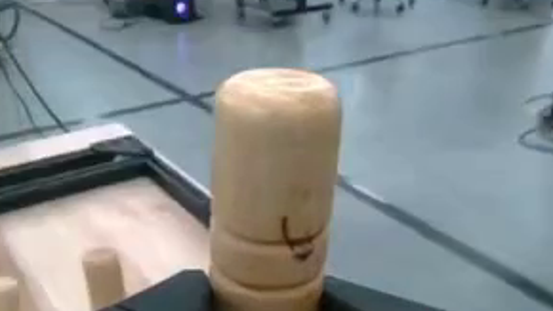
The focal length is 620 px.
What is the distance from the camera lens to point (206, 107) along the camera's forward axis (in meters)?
3.289

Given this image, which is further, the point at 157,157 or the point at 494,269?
the point at 494,269

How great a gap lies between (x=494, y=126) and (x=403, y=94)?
1.841 ft

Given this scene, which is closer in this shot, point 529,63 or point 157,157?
point 157,157

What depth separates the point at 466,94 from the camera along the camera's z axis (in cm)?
366.2

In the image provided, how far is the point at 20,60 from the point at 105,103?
3.374 feet

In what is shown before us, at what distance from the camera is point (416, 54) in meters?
4.390

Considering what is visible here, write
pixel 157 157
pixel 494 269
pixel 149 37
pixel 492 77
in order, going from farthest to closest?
pixel 149 37 → pixel 492 77 → pixel 494 269 → pixel 157 157

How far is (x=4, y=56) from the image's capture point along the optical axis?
388.5cm

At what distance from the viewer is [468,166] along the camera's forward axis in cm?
281.8

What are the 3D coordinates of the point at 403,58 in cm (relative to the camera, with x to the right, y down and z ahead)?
(82.1, -63.6, 428.3)

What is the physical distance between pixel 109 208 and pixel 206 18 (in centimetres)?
459.4

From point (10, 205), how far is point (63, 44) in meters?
3.890

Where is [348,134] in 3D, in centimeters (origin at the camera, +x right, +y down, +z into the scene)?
(33.4, -9.7, 306.8)

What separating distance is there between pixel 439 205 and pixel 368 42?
91.97 inches

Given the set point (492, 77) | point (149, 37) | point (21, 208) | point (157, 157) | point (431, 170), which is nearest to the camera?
point (21, 208)

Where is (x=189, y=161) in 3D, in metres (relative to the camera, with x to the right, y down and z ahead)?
(-0.386, 0.026, 2.713)

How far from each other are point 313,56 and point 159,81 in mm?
1130

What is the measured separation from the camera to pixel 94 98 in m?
3.354

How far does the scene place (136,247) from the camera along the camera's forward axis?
0.600 metres

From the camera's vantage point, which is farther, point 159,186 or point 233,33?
point 233,33

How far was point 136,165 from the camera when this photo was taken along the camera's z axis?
73.0 centimetres

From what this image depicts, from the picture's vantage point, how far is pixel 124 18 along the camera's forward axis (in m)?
5.008
